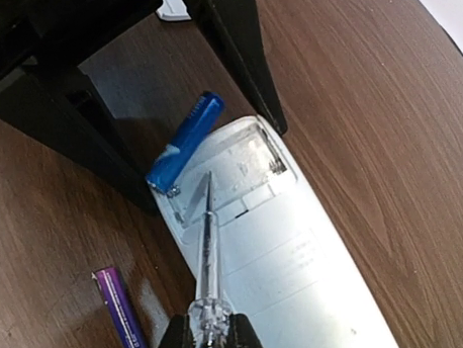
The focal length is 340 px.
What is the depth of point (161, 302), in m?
0.155
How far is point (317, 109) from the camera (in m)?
0.252
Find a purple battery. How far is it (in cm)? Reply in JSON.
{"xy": [108, 277], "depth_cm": 14.5}
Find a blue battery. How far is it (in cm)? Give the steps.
Position in the image: (197, 123)
Edge pixels: (155, 187), (215, 95)
Size in the image = √((215 − 155)² + (187 − 95)²) = 110 px
Real size ≈ 4.2 cm
Depth = focal length × real size / size in the image = 340 × 4.2 / 110 = 13.0 cm
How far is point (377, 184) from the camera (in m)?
0.238
